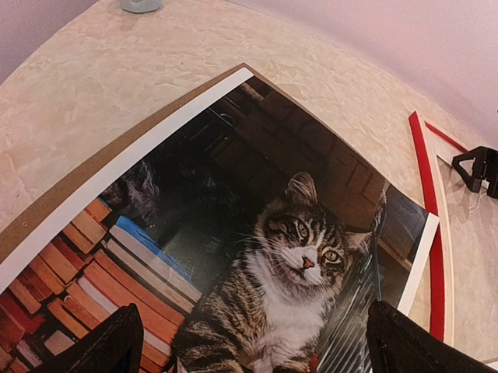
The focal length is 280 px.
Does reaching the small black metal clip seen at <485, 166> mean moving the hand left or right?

right

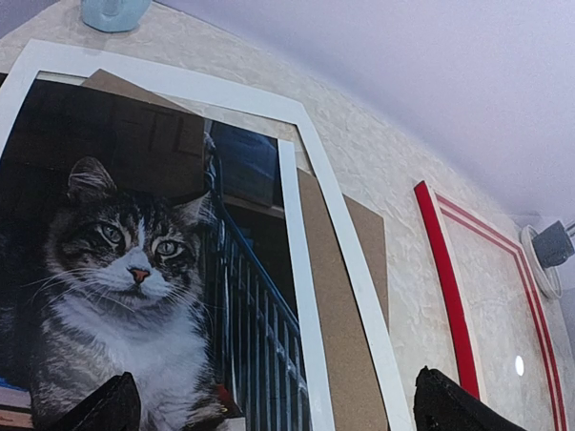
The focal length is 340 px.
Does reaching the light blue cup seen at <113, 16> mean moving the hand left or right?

left

